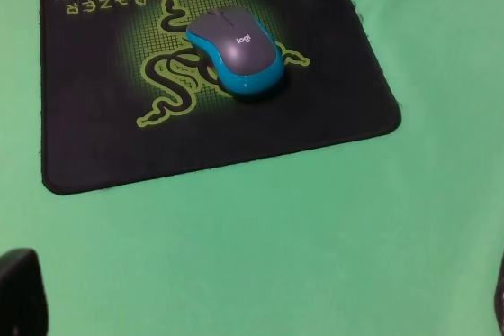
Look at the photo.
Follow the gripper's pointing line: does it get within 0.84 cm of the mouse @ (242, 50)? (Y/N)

N

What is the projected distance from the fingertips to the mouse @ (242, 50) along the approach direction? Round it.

31 cm

